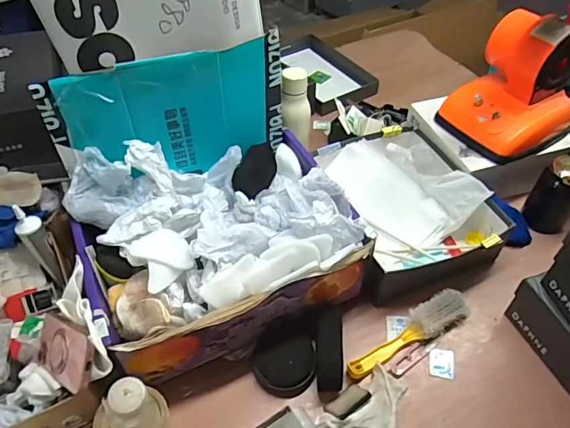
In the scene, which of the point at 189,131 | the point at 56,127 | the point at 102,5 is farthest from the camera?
the point at 189,131

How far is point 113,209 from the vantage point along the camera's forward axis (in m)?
0.70

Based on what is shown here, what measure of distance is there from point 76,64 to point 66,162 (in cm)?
15.7

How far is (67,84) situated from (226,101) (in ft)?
0.74

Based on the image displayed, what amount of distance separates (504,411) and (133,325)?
0.53m

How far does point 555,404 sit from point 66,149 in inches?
31.59

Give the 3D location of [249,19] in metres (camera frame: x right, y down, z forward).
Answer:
(-0.050, -0.278, 0.674)

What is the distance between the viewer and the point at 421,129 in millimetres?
944

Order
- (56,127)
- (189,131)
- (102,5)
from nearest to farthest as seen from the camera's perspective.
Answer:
(102,5) → (56,127) → (189,131)

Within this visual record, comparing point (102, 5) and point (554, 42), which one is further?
point (554, 42)

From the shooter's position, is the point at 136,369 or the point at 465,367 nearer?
the point at 136,369

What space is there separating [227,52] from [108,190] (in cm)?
27.5

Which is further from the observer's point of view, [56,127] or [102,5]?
[56,127]

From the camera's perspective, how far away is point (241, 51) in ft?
2.30

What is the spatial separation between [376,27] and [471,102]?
95.4cm

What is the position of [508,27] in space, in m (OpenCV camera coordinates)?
(0.400, -0.333, 0.841)

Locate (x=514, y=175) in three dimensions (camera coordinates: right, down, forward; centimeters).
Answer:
(50.5, -8.5, 103.7)

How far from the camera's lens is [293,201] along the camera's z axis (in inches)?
27.24

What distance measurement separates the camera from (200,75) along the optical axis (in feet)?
2.27

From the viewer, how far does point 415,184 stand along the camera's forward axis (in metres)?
0.87

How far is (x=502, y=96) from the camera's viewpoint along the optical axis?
0.85 metres

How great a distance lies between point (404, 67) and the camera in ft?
4.03

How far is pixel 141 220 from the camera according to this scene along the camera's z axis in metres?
0.70
